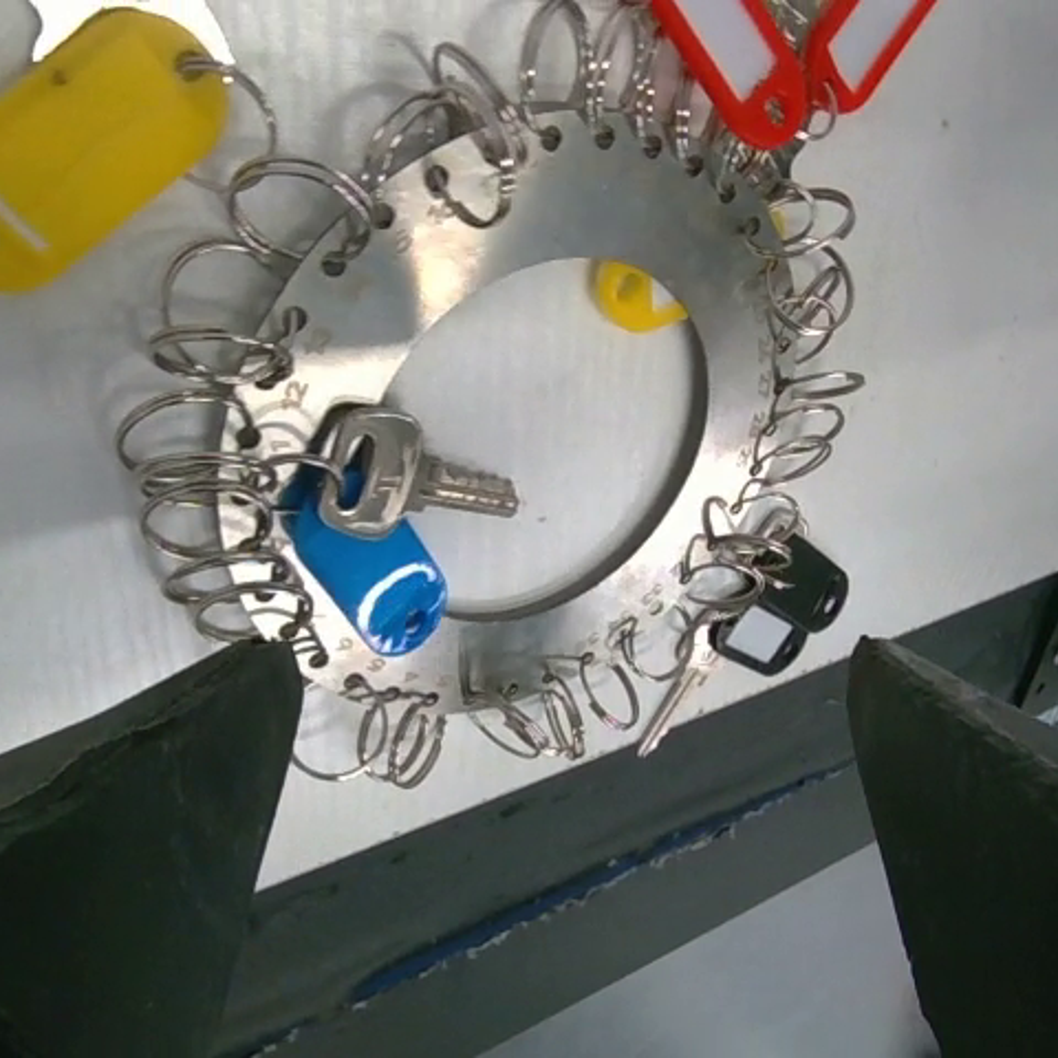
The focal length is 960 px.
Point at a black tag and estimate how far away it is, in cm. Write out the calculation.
Location: (807, 600)
Opposite edges: (791, 622), (824, 556)
Span in the image = √((824 - 791)² + (622 - 556)²) = 74 px
True span ≈ 2.2 cm
Depth = focal length × true span / span in the image = 960 × 2.2 / 74 = 28.5 cm
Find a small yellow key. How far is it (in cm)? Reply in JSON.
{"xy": [106, 122], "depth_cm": 13.6}
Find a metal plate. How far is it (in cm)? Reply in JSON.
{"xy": [607, 199], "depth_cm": 18.6}
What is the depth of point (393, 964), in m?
0.281
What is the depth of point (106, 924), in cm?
9.1
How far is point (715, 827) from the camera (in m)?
0.347
